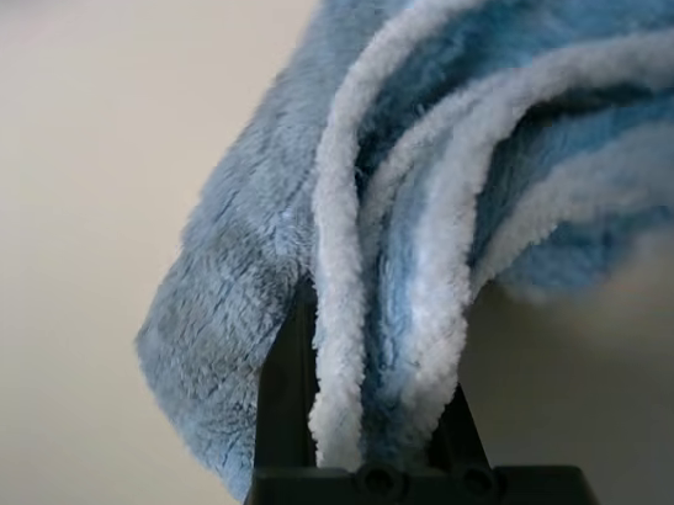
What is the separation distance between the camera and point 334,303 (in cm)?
9.7

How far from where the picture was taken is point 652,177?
11.7cm

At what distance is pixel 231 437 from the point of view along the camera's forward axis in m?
0.125

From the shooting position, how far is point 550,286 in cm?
13.1

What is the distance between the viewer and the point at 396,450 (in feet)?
0.303

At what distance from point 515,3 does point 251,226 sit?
0.278ft

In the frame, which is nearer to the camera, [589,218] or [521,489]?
[521,489]

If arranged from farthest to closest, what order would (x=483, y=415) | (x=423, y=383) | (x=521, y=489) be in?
(x=483, y=415) → (x=423, y=383) → (x=521, y=489)

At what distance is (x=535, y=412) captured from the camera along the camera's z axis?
5.70 inches

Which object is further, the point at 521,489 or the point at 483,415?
the point at 483,415

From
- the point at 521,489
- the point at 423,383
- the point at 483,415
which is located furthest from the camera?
the point at 483,415

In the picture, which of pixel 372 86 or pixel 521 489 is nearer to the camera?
pixel 521 489

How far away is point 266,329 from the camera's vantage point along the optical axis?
0.123 meters

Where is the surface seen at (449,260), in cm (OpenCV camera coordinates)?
(2.2, 0.2, 9.6)

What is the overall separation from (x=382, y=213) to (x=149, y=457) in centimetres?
13.5

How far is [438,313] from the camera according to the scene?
9.3cm

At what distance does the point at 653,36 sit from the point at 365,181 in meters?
0.074

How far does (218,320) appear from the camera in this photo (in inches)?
5.03

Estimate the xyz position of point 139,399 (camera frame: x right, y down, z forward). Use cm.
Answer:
(-7.4, 5.5, 17.7)

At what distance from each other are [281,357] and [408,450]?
0.032m

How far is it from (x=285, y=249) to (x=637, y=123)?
0.090 meters

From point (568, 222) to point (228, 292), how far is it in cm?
8.9

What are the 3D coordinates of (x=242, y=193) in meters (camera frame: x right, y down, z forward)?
(-0.025, -0.015, 0.128)
